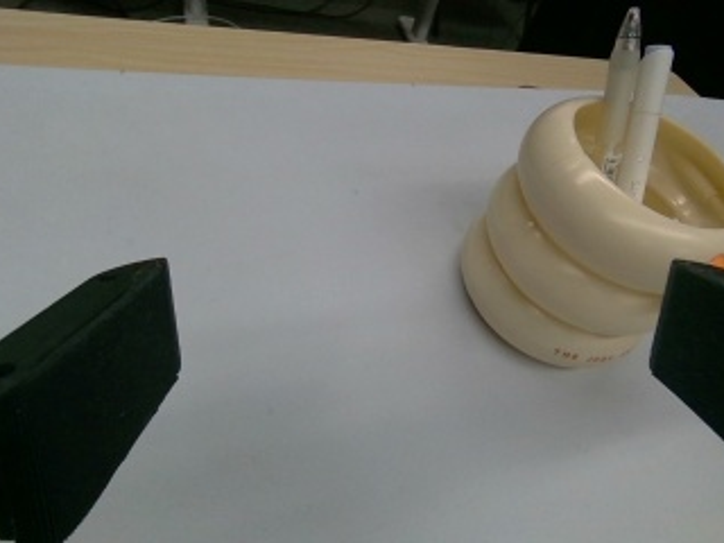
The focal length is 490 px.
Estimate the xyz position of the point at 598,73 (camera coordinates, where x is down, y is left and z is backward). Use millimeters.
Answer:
(-211, -252, -511)

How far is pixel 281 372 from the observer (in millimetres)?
208

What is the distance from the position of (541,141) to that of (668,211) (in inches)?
3.41

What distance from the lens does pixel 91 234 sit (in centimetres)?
22.8

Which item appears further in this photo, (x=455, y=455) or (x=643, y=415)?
(x=643, y=415)

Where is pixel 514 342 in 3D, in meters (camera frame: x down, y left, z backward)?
(0.034, -0.074, -0.234)

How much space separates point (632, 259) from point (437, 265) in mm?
107

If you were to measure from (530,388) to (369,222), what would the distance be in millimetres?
120

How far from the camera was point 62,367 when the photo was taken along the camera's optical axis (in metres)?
0.062

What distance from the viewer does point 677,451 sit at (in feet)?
0.751

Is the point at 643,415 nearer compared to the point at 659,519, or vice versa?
the point at 659,519

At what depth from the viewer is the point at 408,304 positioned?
246 mm

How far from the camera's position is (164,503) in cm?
17.0

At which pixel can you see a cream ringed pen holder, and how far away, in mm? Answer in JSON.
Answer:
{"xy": [602, 256], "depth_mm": 181}

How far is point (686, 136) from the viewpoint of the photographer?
21.8cm

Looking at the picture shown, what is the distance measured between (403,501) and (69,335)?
6.16 inches

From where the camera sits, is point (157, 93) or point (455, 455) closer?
point (455, 455)

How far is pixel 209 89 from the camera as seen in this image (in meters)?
0.313
